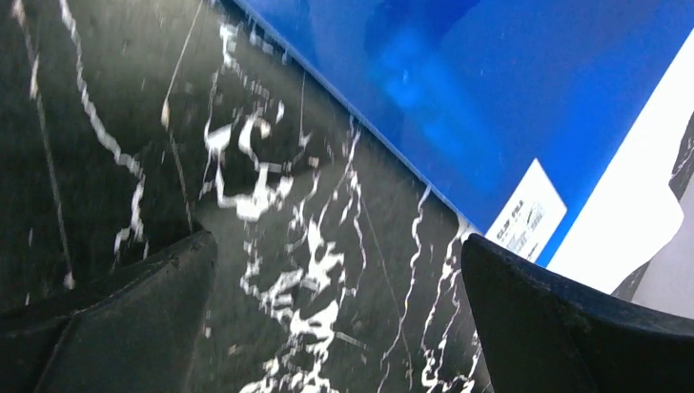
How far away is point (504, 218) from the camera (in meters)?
0.23

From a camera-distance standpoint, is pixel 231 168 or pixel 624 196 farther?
pixel 624 196

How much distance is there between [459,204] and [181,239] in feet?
0.42

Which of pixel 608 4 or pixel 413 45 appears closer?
pixel 413 45

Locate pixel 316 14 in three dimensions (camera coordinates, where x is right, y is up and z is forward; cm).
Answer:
(-1.0, 5.6, 12.6)

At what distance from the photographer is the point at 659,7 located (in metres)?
0.27

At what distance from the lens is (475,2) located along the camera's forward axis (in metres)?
0.17

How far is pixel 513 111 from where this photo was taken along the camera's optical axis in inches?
8.30

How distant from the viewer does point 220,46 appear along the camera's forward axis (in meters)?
0.13

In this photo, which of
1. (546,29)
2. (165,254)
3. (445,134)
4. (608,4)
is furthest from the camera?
(608,4)

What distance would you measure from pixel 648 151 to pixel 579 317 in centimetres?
35.7

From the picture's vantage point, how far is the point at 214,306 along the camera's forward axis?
168 mm

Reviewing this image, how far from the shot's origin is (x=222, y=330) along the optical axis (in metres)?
0.17

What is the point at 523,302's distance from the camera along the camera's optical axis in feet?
0.32

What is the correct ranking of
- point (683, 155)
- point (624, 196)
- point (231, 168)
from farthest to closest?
point (683, 155)
point (624, 196)
point (231, 168)

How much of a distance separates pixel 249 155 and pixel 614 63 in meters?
0.24

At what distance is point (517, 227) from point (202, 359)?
183mm

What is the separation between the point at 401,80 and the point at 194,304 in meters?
0.11

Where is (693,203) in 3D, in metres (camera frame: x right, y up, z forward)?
(0.431, -0.009, 0.509)

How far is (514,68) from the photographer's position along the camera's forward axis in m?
0.20

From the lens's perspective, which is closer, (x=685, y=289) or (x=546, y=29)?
(x=546, y=29)

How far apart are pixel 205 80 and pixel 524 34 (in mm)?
154

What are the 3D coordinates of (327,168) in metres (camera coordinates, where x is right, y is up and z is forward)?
(-0.008, 0.012, 0.171)
